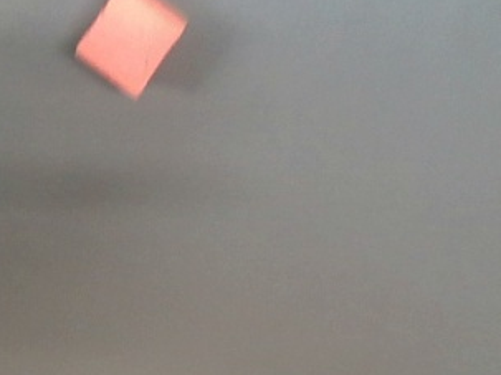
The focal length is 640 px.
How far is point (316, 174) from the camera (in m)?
0.567
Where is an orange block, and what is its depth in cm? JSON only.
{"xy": [139, 27], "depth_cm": 47.4}
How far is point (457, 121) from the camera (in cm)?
54.0
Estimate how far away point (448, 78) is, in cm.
52.7
